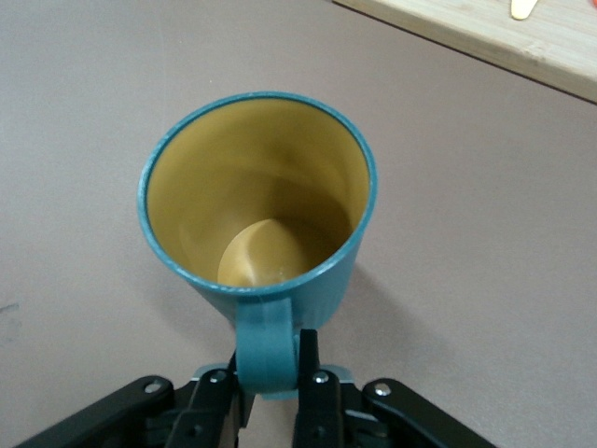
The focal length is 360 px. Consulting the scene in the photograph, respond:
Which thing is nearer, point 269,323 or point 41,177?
point 269,323

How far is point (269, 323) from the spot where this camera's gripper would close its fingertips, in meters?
0.062

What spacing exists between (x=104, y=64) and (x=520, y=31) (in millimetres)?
349

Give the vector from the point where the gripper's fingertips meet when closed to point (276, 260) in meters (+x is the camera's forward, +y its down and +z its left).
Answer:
(0.046, -0.043, 0.004)

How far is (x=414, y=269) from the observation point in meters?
0.205

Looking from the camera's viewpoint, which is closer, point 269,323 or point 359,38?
point 269,323

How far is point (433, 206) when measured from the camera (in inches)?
8.81

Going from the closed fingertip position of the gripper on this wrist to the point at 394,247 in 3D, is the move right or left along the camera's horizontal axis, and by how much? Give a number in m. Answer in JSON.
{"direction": "right", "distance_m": 0.065}

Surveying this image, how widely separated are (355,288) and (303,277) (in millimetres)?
99

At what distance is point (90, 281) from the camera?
0.221 metres

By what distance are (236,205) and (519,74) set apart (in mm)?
240

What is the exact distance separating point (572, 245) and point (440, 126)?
111 mm

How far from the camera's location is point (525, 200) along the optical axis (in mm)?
220

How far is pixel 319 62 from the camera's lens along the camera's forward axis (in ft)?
0.982

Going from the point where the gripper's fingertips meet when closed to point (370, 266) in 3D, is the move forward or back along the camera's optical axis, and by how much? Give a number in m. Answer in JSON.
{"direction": "forward", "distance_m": 0.045}

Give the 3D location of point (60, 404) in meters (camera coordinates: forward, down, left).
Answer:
(0.188, 0.093, 0.127)

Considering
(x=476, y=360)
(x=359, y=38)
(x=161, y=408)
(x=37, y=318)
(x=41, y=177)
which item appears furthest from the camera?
(x=359, y=38)

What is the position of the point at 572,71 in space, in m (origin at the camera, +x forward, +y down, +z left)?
(0.250, -0.109, -0.189)

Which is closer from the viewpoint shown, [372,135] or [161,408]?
[161,408]

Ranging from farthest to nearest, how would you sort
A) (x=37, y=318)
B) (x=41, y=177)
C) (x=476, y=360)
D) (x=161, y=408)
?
(x=41, y=177) > (x=37, y=318) > (x=476, y=360) > (x=161, y=408)

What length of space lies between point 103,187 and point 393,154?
205 millimetres

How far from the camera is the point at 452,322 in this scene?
0.622 feet

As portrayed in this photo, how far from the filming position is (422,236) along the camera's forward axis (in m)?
0.215

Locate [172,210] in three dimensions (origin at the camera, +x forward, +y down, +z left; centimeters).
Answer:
(14.7, -0.7, 5.3)

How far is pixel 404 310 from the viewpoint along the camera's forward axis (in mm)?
195

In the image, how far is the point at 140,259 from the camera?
0.225 meters

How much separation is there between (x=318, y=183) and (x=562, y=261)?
145 mm
